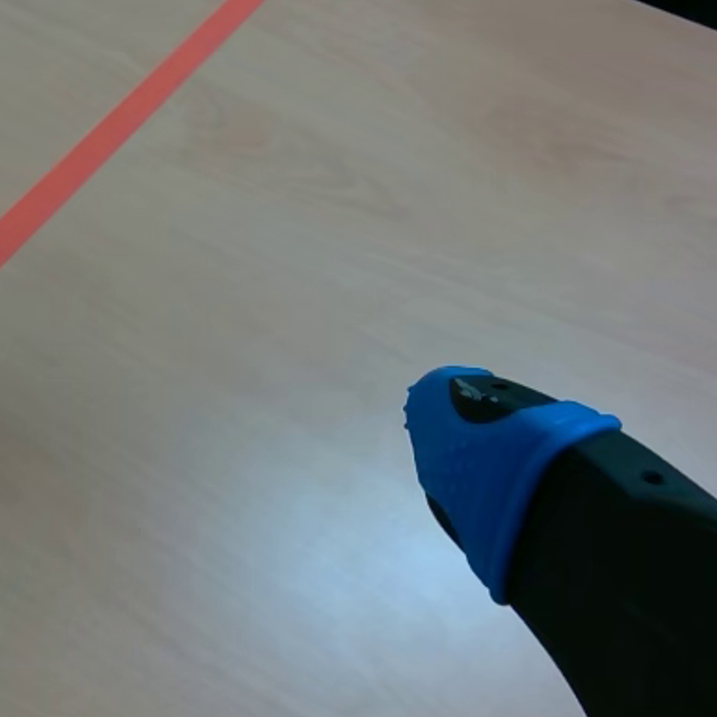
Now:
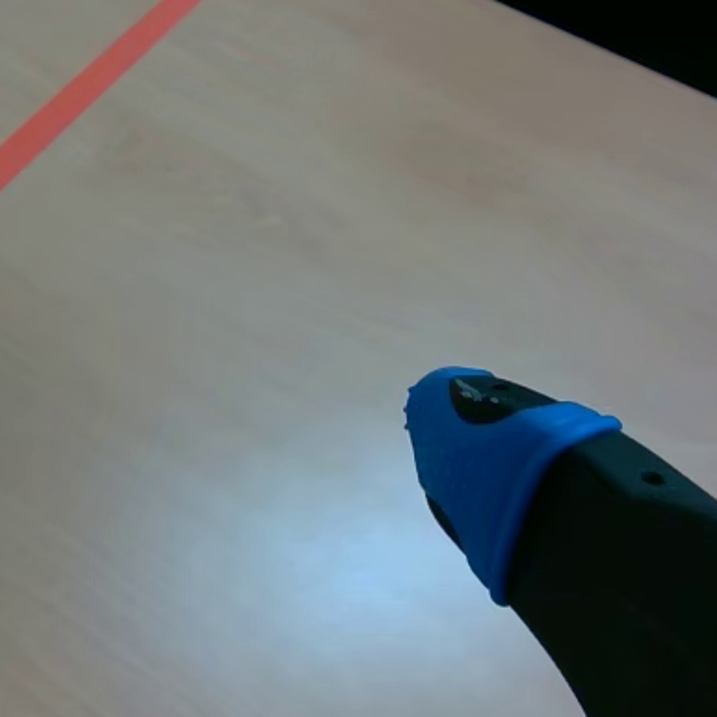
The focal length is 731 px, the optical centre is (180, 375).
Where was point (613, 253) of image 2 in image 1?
[706, 220]
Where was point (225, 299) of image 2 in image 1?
[314, 268]
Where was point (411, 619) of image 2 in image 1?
hidden
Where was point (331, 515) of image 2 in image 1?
hidden
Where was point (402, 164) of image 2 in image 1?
[484, 136]
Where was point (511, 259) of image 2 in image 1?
[598, 226]
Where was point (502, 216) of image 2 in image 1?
[588, 185]
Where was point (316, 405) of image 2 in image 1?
[406, 368]
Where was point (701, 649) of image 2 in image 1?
on the gripper
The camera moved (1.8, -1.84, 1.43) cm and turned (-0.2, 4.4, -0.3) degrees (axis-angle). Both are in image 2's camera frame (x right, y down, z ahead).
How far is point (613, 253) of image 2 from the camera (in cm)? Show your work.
Same point in image 1: (706, 220)
Lens distortion: too large to triangulate
Depth ≈ 42.5 cm
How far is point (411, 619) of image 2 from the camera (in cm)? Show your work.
Same point in image 1: hidden, so can't triangulate
Depth ≈ 29.8 cm
